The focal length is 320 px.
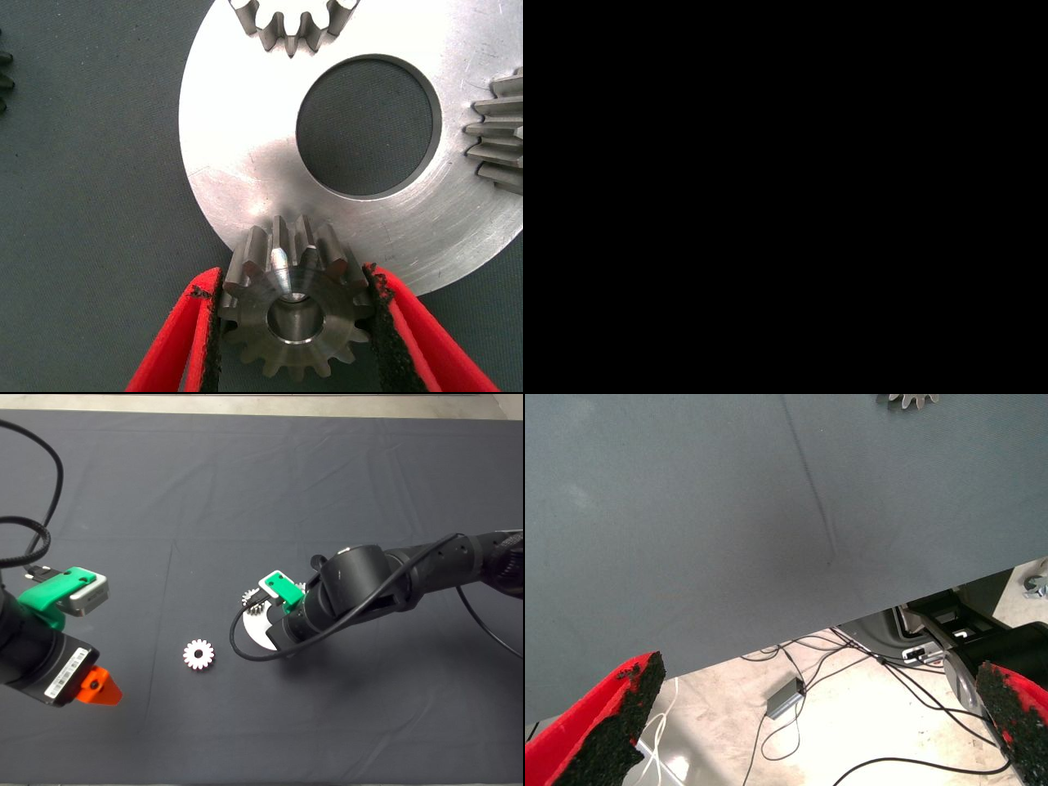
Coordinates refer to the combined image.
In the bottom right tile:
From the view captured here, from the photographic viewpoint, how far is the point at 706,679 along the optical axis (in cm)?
152.7

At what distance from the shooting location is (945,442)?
0.782ft

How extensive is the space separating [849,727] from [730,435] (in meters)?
1.75

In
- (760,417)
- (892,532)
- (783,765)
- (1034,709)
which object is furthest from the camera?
(783,765)

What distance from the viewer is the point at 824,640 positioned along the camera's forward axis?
1437mm

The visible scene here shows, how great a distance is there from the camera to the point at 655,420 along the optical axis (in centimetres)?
21.9

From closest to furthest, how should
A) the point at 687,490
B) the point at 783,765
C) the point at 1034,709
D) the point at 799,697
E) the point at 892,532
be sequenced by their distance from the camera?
the point at 1034,709 → the point at 687,490 → the point at 892,532 → the point at 799,697 → the point at 783,765

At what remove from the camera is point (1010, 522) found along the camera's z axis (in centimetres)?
27.3

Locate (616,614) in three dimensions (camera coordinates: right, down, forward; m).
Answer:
(-0.162, 0.018, 0.294)

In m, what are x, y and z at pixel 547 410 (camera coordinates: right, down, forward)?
(-0.165, -0.125, 0.214)

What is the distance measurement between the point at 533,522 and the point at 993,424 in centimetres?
36.2

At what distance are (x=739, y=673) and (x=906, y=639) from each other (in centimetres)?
81.8

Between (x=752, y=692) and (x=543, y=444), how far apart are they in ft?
4.84

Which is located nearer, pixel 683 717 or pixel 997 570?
pixel 997 570

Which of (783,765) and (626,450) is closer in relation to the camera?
(626,450)

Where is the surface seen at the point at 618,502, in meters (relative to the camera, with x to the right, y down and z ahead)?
(-0.134, -0.071, 0.246)

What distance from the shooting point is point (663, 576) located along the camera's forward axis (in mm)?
278

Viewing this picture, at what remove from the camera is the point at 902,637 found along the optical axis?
1032 mm

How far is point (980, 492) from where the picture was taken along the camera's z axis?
0.849 ft

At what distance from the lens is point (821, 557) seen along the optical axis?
0.912 ft

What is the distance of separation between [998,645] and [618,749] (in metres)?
0.64

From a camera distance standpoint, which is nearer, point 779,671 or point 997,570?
point 997,570

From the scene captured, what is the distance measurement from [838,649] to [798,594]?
1.21 m
